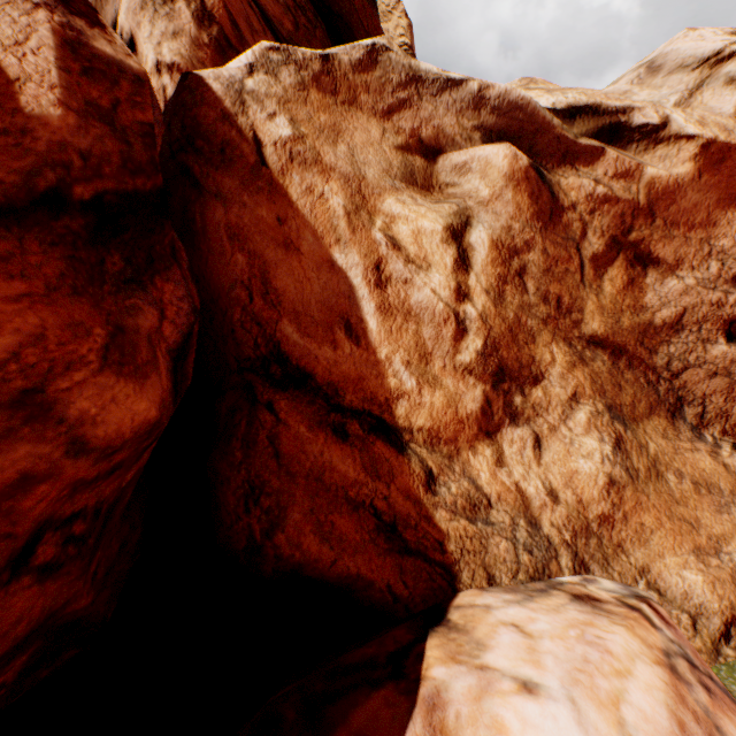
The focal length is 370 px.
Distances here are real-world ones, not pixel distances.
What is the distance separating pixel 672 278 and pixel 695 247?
63 cm

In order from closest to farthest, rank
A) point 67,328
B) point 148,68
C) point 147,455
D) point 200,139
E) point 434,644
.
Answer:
1. point 67,328
2. point 147,455
3. point 434,644
4. point 200,139
5. point 148,68

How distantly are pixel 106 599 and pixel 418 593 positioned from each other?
3.66 meters

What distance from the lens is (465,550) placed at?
5457mm

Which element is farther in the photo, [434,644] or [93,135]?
[434,644]

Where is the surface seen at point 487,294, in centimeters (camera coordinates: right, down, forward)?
(194, -119, 601)

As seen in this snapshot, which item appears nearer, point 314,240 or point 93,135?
point 93,135

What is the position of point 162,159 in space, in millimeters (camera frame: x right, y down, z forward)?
(-3035, -3086, 5441)

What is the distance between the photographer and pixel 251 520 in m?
4.60

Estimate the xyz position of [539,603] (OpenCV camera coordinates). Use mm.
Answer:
(2351, 3215, 5031)

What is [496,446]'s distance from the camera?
20.1 ft

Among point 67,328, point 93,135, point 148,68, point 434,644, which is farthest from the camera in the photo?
point 148,68

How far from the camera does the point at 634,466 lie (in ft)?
21.1

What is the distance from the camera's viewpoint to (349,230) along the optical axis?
5.68 metres

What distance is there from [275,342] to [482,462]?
12.4 feet

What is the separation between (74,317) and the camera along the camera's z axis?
233 cm

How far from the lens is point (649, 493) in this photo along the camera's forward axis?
6.42 meters

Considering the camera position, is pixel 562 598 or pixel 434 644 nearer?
pixel 434 644

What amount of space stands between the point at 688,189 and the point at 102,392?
9.03m

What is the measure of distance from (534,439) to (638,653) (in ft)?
9.51

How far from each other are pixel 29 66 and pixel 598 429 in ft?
26.3

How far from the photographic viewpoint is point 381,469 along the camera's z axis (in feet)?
17.0

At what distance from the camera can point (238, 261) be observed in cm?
524
